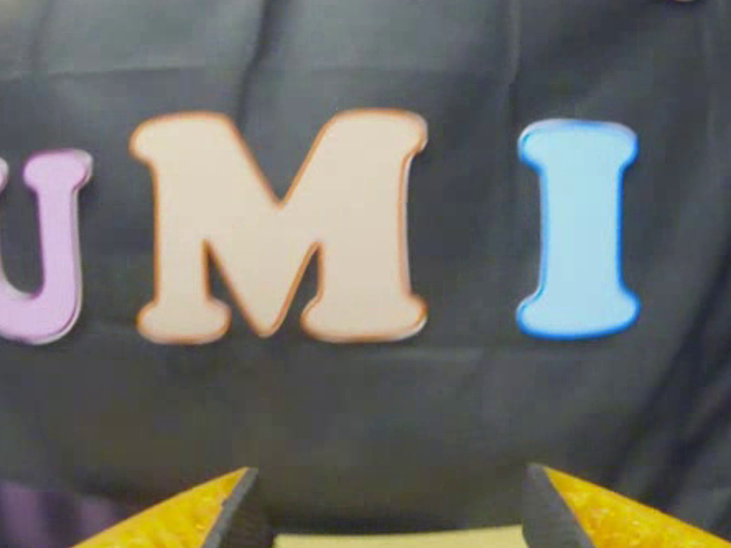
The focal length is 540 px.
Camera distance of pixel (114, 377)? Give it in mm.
698 mm
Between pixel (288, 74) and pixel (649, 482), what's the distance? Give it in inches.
34.7 in
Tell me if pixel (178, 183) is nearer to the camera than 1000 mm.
yes
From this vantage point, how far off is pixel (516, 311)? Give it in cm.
68.0 cm
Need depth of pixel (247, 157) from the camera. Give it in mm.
664 mm
